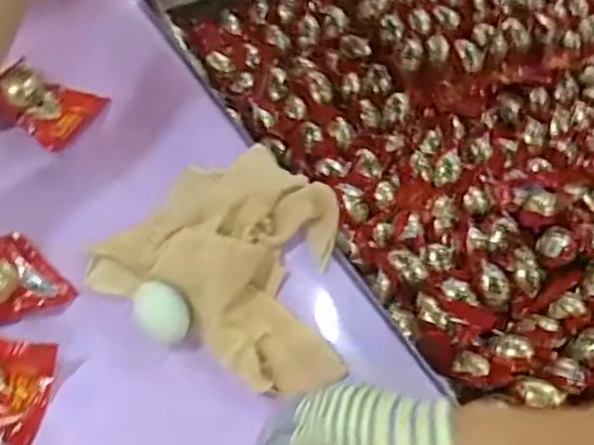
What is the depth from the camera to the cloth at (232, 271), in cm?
62.5
